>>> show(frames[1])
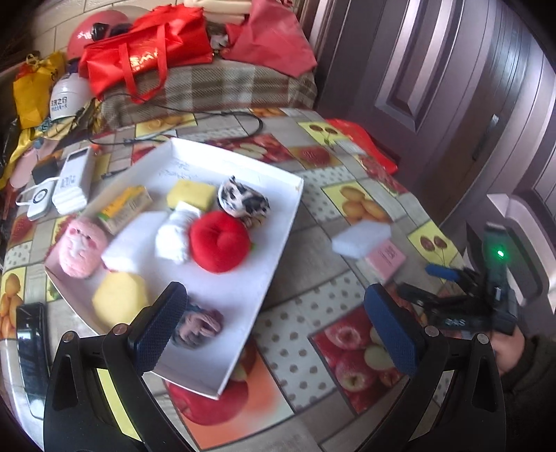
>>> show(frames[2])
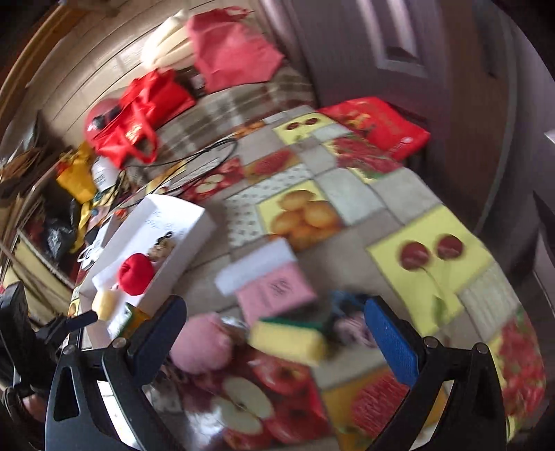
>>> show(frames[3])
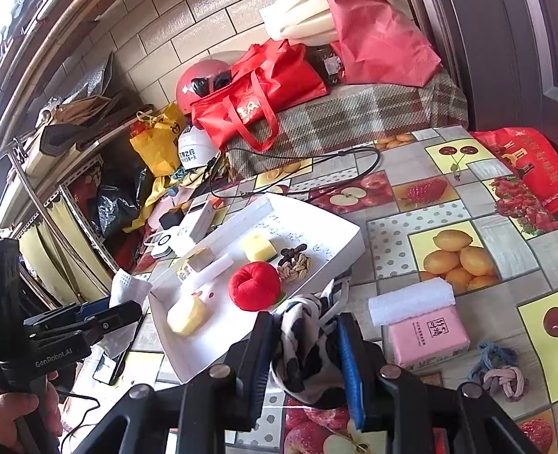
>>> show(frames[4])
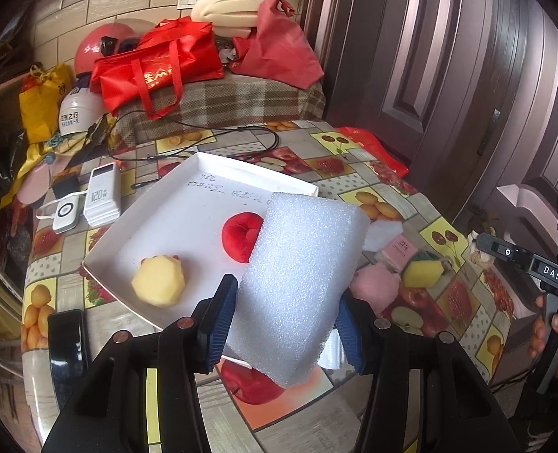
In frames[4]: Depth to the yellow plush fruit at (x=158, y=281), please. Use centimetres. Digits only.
23.1

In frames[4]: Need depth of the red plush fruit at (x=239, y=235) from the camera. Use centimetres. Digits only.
27.3

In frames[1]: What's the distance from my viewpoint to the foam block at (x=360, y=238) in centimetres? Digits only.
27.8

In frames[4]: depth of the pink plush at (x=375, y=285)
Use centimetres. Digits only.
25.9

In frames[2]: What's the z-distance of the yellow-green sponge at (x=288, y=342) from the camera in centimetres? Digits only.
15.2

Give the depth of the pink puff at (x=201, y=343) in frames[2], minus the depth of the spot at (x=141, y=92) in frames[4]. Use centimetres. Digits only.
-27.9

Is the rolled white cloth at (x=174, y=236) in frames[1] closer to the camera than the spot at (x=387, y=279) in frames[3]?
yes

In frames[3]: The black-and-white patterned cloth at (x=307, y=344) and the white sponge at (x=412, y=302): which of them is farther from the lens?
white sponge

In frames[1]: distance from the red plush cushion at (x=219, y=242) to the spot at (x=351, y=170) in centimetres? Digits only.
35.2

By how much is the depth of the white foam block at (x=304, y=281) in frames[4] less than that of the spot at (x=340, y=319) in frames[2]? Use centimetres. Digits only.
7.7

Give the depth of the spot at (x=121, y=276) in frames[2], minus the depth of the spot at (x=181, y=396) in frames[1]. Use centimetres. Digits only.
12.6

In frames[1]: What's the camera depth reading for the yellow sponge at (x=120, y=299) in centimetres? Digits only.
16.1

